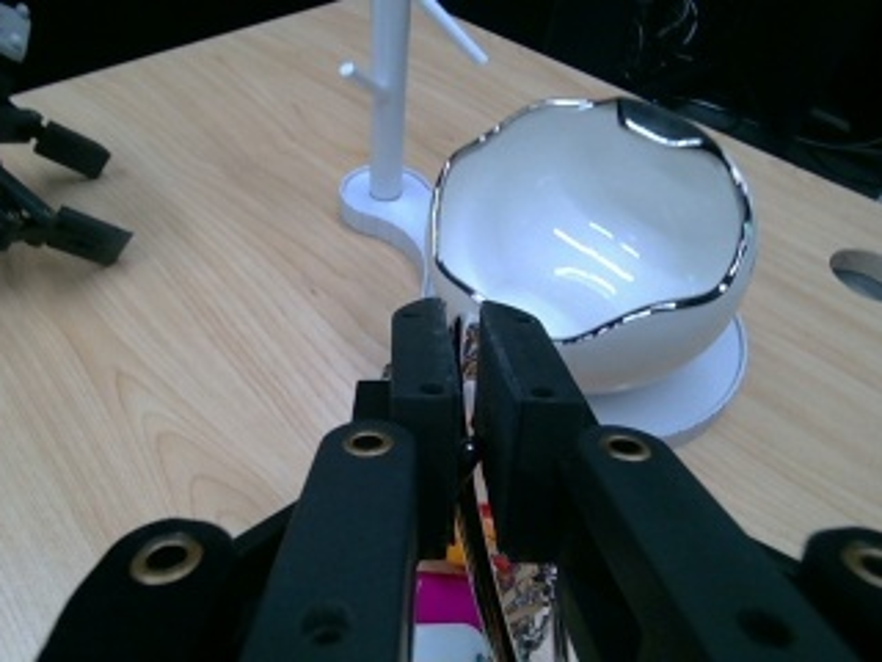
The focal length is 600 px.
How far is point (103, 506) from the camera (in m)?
0.247
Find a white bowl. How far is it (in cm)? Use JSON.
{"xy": [593, 216], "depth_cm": 31.3}
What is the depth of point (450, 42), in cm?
56.5
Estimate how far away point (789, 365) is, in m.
0.313
